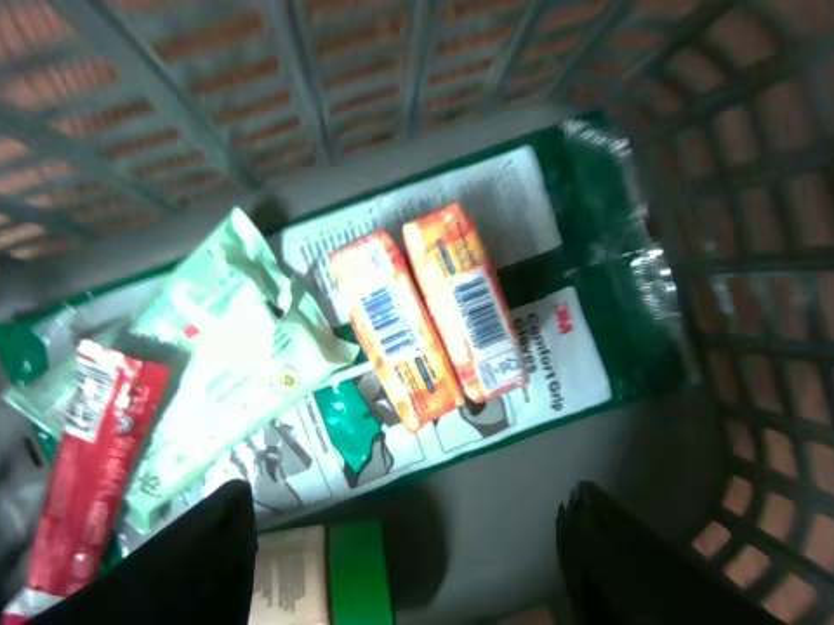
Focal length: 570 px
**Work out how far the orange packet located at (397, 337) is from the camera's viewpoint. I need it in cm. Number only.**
21

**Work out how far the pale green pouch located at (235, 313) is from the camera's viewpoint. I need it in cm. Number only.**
24

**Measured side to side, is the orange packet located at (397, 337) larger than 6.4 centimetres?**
no

